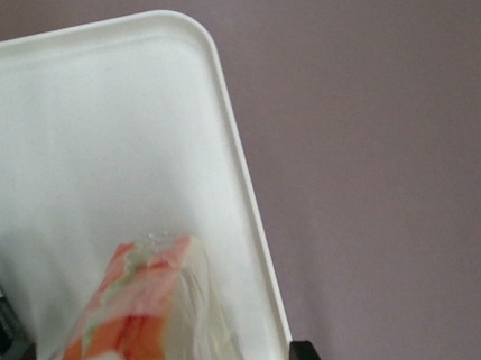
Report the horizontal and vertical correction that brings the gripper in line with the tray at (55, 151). left: 0.076 m and up: 0.067 m
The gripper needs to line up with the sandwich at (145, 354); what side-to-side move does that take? left: 0.008 m
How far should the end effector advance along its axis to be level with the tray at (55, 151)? 0.118 m
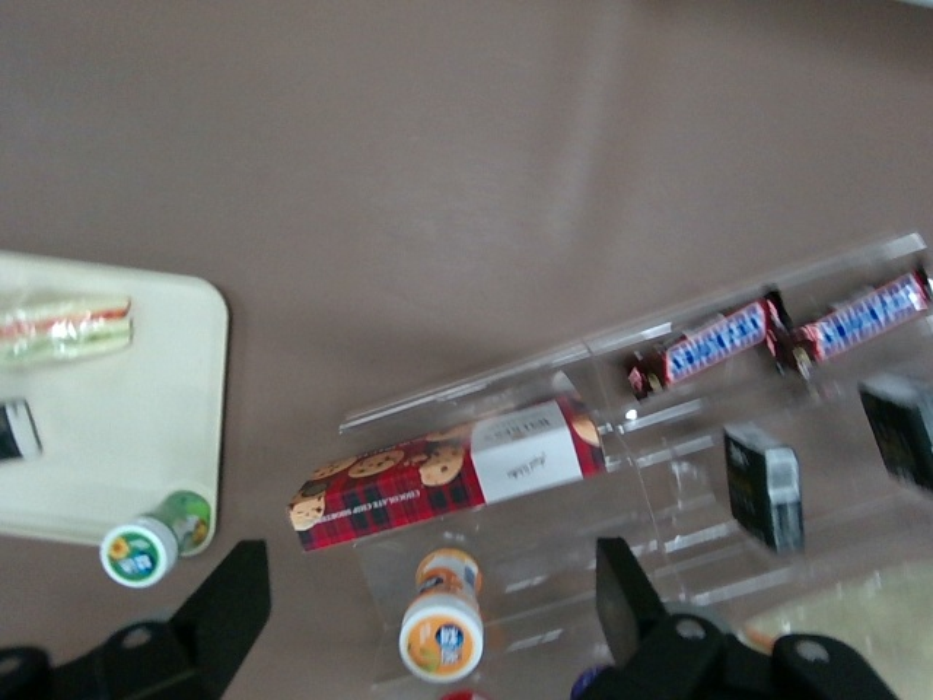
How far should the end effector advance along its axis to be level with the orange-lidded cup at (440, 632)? 0.194 m
